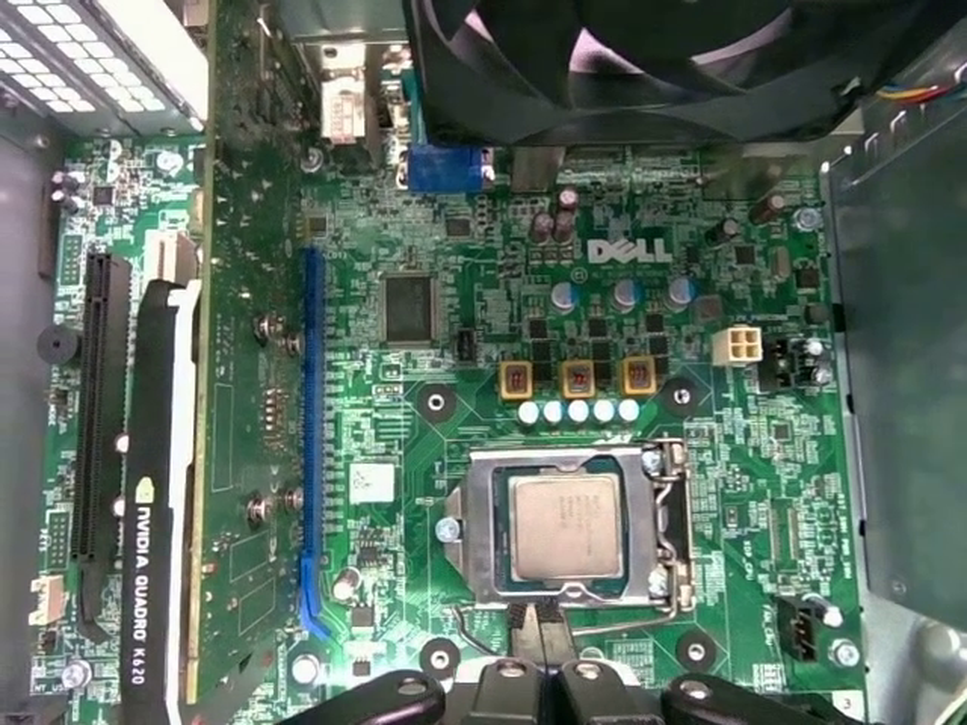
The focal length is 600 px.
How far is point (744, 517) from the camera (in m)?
0.180
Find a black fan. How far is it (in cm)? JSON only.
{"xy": [515, 71], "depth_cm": 12.3}
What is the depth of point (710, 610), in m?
0.177
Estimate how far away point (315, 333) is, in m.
0.174
